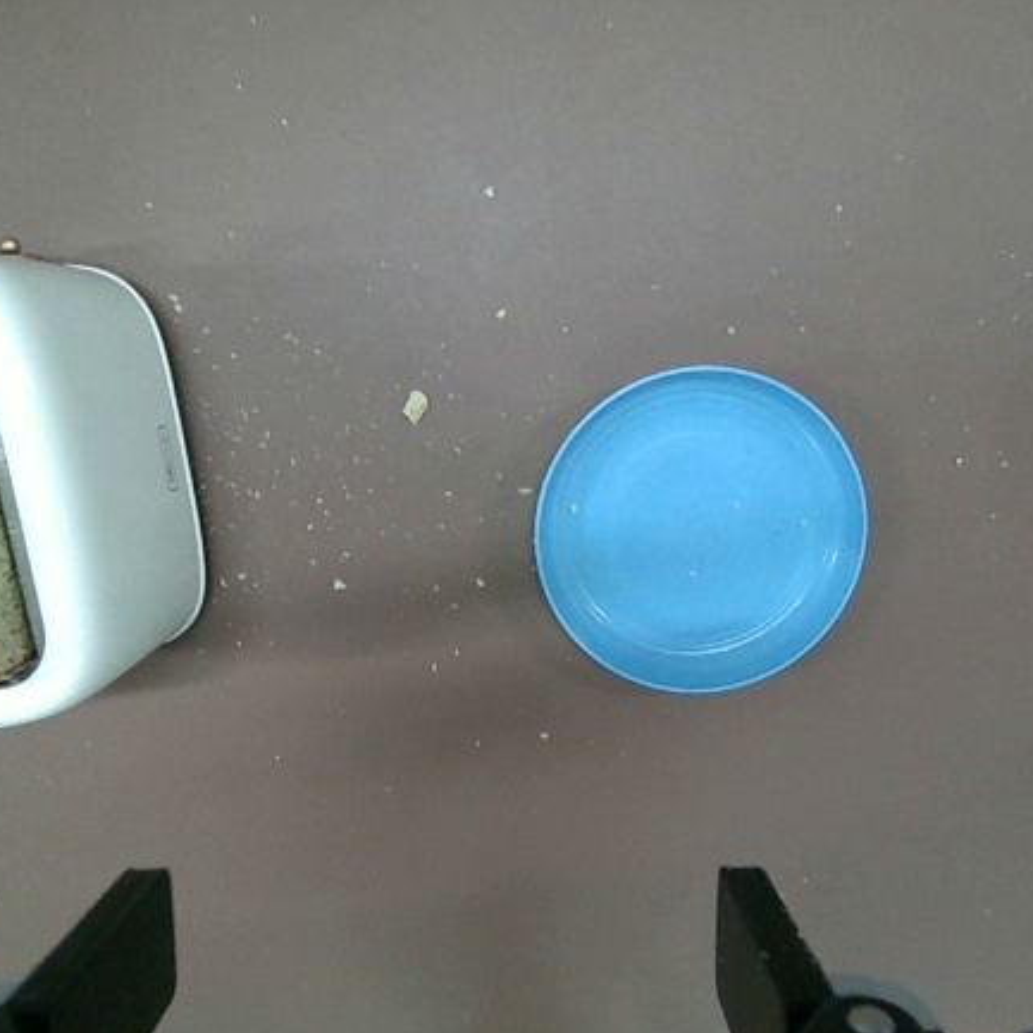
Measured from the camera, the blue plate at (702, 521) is 0.57 metres away.
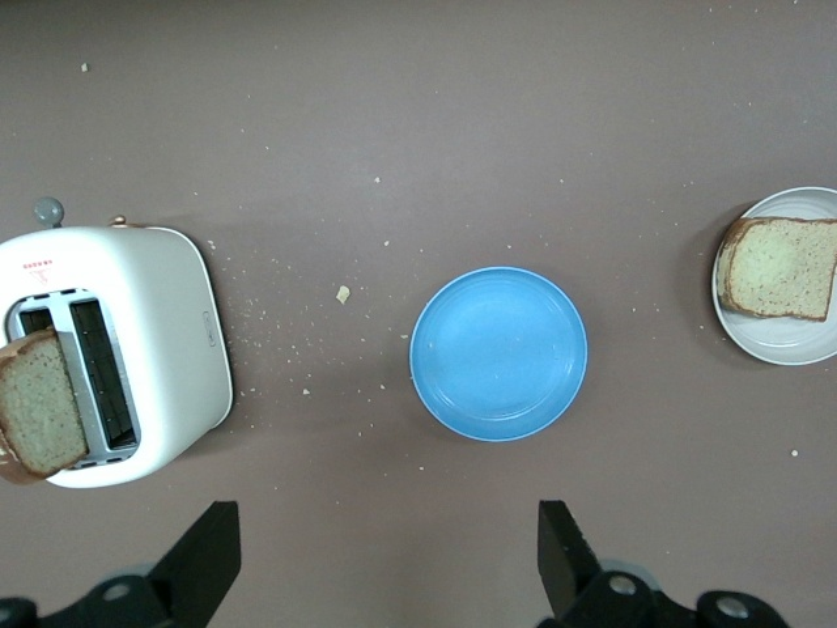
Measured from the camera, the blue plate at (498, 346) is 0.58 metres away.
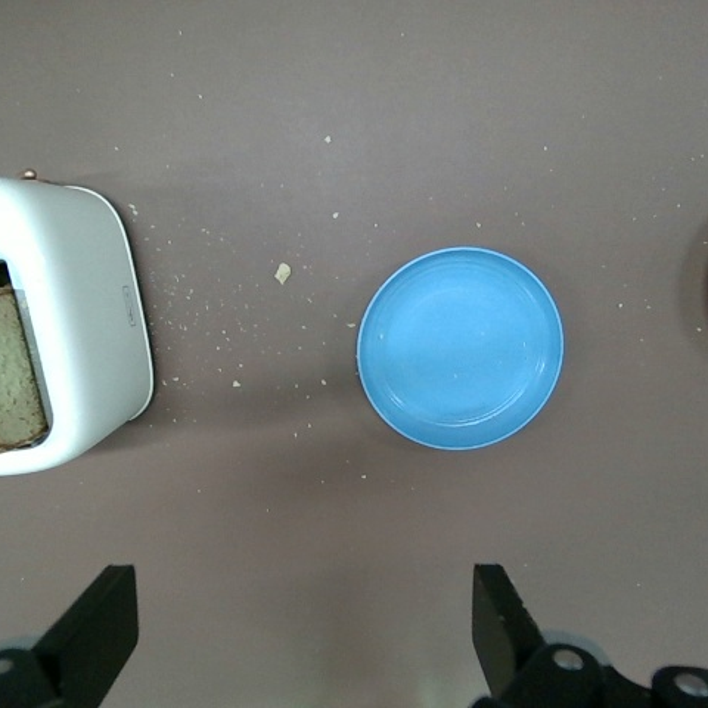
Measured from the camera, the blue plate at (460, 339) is 0.57 metres away.
